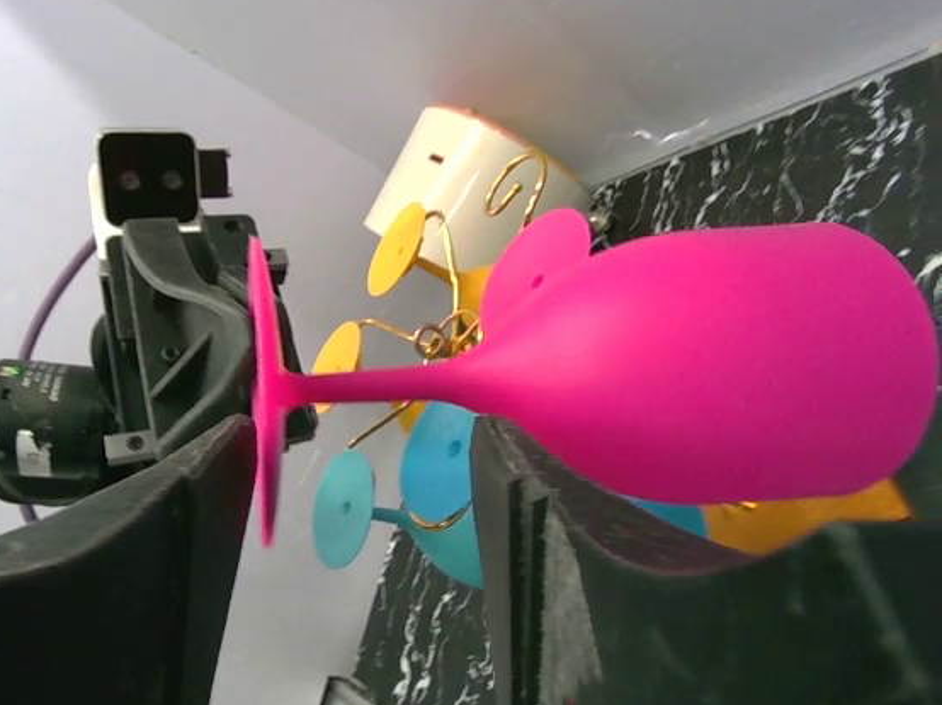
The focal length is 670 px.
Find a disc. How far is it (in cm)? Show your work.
Location: (342, 498)
Opposite edges: (343, 452), (343, 566)
Size in pixels = 566 - 452 = 114 px
True size ≈ 7.3 cm
Distance from the camera = focal length · true size / size in pixels = 670 · 7.3 / 114 = 42.9 cm
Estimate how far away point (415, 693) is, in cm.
78.8
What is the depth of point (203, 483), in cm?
10.8
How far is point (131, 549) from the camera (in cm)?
7.8
